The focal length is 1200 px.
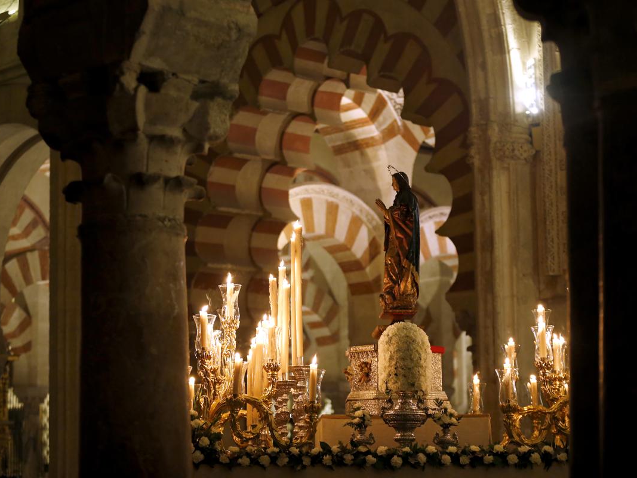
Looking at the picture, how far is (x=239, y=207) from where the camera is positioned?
10.7 meters

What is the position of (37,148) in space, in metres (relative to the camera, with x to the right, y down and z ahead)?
(-2.38, -0.77, 10.14)

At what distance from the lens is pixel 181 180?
454 centimetres

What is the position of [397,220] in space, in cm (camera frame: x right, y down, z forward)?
(50, -12, 748)

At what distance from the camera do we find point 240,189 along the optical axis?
10.8 m

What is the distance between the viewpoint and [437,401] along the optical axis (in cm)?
684

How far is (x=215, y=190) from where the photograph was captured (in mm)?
10672

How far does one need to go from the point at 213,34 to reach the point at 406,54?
5405 millimetres

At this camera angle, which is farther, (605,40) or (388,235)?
(388,235)

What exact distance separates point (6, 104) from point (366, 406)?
3967mm

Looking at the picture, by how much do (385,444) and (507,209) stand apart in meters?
2.40

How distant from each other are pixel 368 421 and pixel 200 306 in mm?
4205

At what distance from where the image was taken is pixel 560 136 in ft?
29.0

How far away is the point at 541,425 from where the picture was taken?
7.09 metres

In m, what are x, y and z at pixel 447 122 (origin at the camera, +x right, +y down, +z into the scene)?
(1.02, -0.92, 9.46)

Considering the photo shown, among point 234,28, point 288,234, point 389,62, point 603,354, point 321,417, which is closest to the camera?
point 603,354

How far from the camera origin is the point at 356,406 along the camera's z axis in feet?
23.3

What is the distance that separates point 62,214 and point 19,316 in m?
7.85

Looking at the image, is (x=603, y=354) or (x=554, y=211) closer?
(x=603, y=354)

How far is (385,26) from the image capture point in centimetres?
998

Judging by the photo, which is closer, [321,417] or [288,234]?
[321,417]

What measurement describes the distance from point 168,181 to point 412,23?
5.65m

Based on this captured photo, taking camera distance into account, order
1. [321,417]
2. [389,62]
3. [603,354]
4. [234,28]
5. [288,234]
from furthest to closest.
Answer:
[288,234], [389,62], [321,417], [234,28], [603,354]
